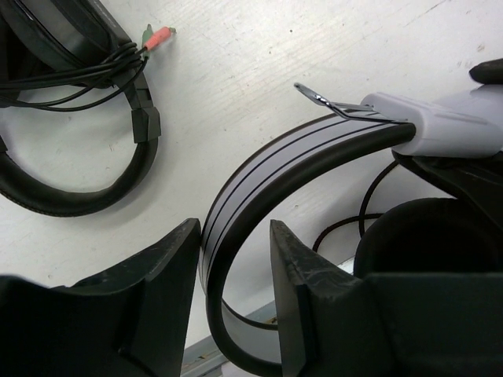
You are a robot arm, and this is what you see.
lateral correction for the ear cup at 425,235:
12.1cm to the right
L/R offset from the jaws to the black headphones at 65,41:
11.2cm to the left
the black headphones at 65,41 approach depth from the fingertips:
11.8cm
